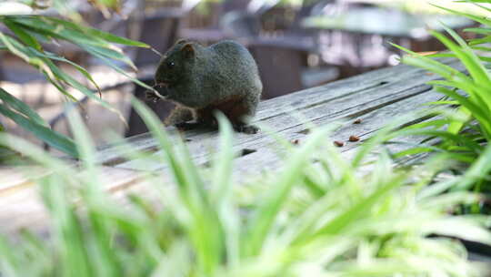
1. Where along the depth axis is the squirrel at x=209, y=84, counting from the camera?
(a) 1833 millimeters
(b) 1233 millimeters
b
